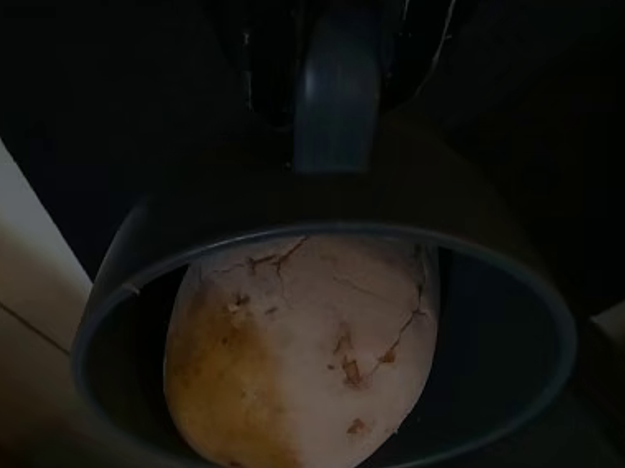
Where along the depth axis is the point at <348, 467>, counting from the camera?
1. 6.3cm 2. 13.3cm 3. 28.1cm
2
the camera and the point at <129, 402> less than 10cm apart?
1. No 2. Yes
1
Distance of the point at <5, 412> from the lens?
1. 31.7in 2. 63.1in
1
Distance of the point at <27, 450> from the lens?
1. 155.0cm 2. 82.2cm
2
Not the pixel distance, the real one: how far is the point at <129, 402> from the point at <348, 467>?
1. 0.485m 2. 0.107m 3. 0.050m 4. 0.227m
3
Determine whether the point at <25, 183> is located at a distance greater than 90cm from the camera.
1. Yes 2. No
2
